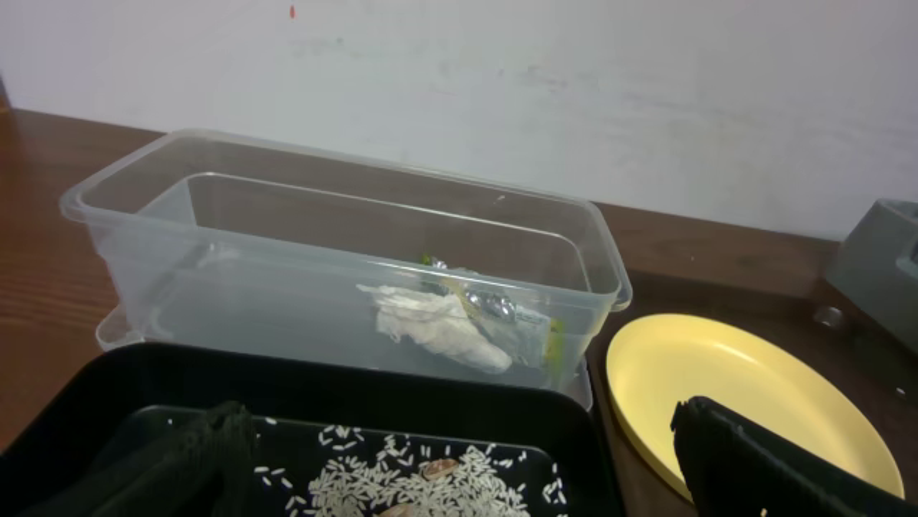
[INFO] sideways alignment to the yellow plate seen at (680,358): right by 0.172 meters
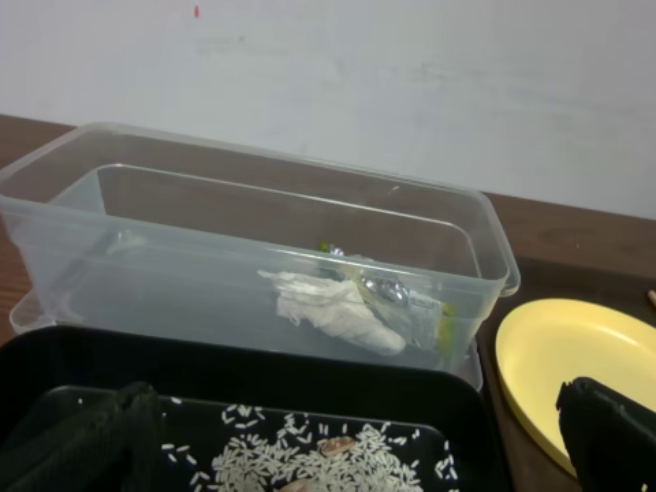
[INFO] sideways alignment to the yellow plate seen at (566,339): right by 0.172 meters
